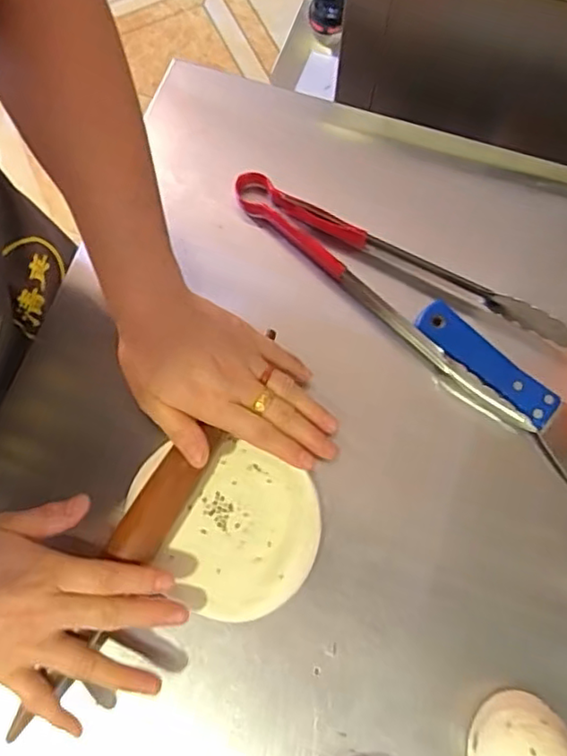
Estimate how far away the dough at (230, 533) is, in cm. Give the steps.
Edges: (288, 465), (203, 618)
Real span ≈ 12.1 cm
Span in pixels = √((288 − 203)² + (618 − 465)²) = 175 px
Focal length ≈ 620 px
Depth = focal length × real span / span in pixels = 620 × 12.1 / 175 = 42.9 cm
